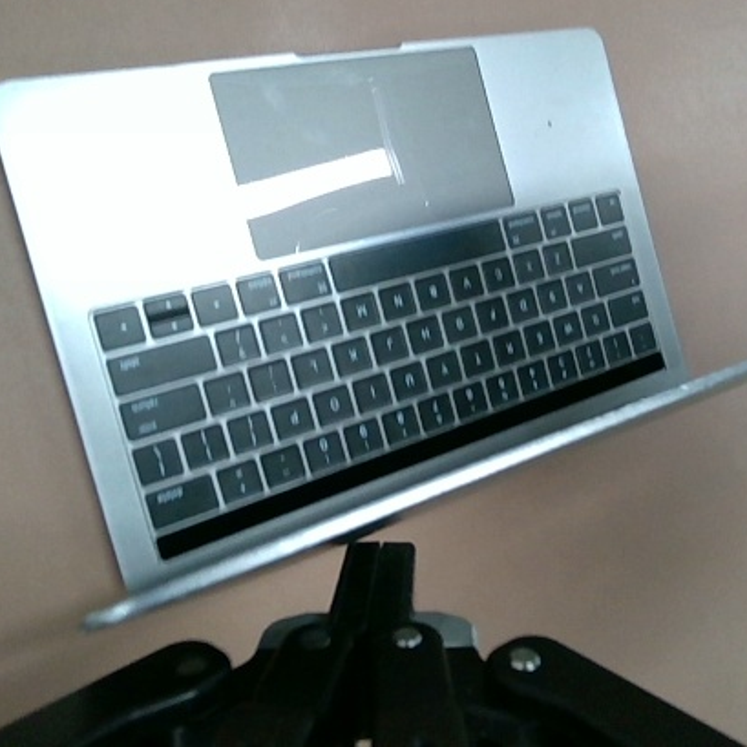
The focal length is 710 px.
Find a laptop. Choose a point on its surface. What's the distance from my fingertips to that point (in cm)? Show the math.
Where the fingertips would meet: pixel (381, 584), depth ~ 16.4 cm
Laptop: pixel (349, 282), depth ~ 32.4 cm
Forward = object depth - fingertip depth = 32.4 - 16.4 = 16.0 cm
Right of the fingertips ~ -2.4 cm
Down from the fingertips ~ -7.8 cm
Straight-line distance = sqrt(forward**2 + right**2 + down**2) = sqrt(16.0**2 + (-2.4)**2 + (-7.8)**2) = 18.0 cm
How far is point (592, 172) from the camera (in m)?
0.387
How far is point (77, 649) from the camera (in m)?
0.271
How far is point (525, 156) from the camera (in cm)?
36.9
